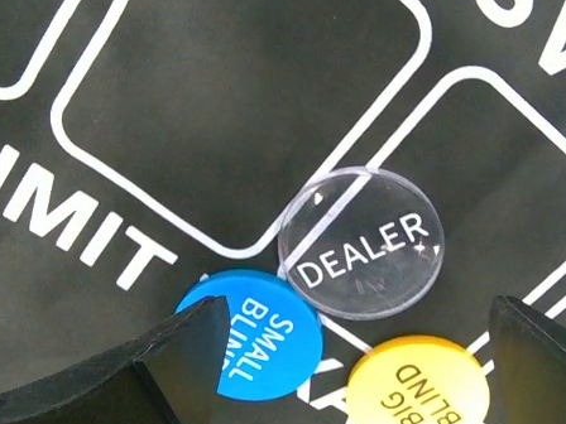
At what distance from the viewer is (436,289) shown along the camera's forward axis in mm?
172

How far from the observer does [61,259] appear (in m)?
0.19

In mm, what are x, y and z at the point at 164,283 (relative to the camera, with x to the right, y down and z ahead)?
(-37, 23, 184)

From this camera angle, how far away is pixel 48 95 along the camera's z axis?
164 mm

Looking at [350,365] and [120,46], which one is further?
[350,365]

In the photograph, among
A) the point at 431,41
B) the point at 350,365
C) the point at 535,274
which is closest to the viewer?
the point at 431,41

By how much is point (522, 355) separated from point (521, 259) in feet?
0.20

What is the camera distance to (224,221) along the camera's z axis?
17.2 cm

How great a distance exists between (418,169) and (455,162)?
0.01 metres

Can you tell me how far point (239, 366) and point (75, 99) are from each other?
97 mm

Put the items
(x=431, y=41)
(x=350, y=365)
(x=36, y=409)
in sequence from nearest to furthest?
(x=36, y=409) < (x=431, y=41) < (x=350, y=365)

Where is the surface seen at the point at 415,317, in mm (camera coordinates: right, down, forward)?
(44, 35, 177)

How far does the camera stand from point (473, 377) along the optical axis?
0.18m

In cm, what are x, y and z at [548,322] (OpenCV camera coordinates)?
(5.7, 2.4, 11.0)

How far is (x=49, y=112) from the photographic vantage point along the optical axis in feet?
0.55

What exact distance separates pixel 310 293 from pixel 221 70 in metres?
0.07

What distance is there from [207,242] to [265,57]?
0.197ft

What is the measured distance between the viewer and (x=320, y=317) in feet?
0.60

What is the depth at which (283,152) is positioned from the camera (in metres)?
0.16

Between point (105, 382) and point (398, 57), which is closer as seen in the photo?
point (105, 382)

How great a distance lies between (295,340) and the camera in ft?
0.59

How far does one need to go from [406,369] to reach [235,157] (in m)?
0.09

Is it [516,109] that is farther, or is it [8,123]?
[8,123]
